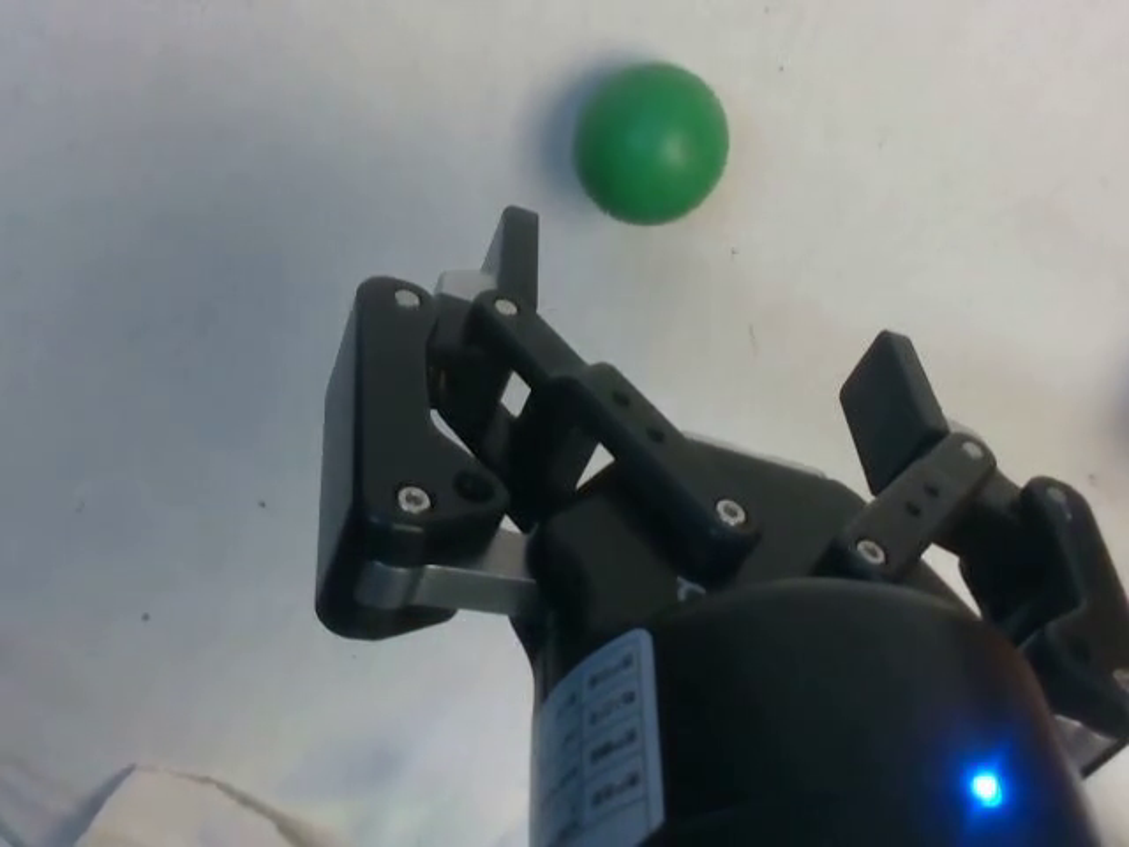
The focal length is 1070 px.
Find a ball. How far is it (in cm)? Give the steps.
Location: (653, 131)
Edges: (650, 64), (650, 223)
Apparent size = 223 − 64 = 159 px
Real size ≈ 4.2 cm
Distance = focal length × real size / apparent size = 1070 × 4.2 / 159 = 28.3 cm
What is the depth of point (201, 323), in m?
0.368
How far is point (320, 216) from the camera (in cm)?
34.3
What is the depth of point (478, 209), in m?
0.342
